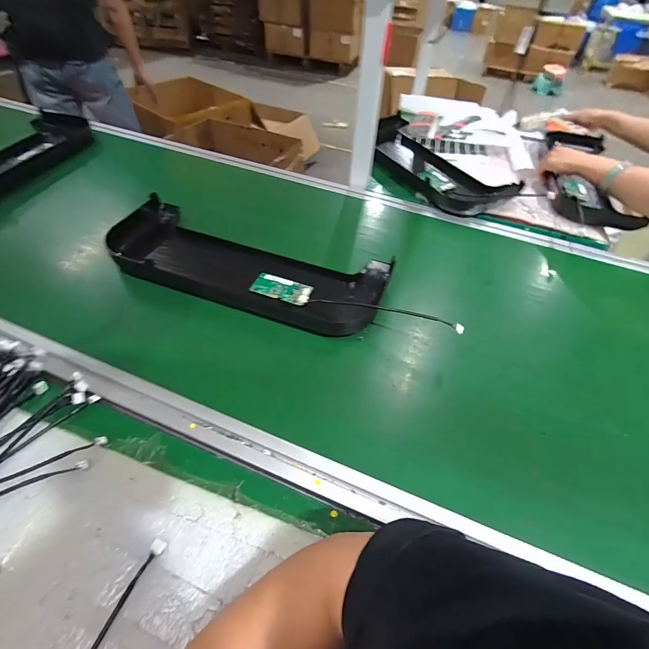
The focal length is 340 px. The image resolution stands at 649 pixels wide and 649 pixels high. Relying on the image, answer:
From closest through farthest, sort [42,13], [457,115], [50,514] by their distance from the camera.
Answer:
[50,514] → [457,115] → [42,13]

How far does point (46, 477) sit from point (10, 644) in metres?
0.134

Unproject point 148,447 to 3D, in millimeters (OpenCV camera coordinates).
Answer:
(-204, 143, 400)

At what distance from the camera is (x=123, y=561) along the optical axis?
0.319 m

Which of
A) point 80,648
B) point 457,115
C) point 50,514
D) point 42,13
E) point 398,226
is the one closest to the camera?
point 80,648

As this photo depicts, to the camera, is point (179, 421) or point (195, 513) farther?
point (179, 421)

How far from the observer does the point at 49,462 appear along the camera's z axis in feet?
1.217

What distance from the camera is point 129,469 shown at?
375mm

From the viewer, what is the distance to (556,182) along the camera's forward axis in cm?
85.2

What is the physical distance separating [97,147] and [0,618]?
0.979 m

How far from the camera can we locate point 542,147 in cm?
101.6

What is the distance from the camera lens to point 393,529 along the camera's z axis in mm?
250

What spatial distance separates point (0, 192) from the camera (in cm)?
74.0

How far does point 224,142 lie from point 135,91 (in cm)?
45.8

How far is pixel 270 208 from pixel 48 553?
0.699m

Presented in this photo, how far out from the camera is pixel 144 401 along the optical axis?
0.450 metres

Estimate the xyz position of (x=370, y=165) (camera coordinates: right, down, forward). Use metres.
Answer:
(0.110, -0.378, 0.831)

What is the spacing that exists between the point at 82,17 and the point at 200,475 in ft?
5.865

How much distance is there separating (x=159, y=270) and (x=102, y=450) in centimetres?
29.1

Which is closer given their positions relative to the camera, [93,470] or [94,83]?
[93,470]

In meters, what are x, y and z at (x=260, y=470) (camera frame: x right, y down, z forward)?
(-0.073, 0.169, 0.391)

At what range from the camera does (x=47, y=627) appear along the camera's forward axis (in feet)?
0.937

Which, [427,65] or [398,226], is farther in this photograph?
[427,65]
